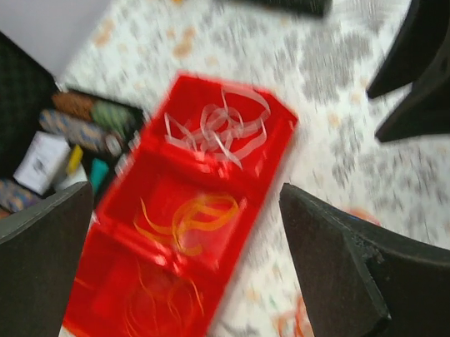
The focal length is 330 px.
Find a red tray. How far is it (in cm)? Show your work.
Location: (135, 299)
Edge pixels: (110, 189), (242, 247)
Size in pixels = √((242 − 110)² + (247 − 189)²) = 144 px
Real size ≈ 18.1 cm
Distance from the camera = focal length × real size / size in pixels = 330 × 18.1 / 144 = 41.5 cm
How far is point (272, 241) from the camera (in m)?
0.414
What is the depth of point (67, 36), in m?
0.684
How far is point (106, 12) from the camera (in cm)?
73.4
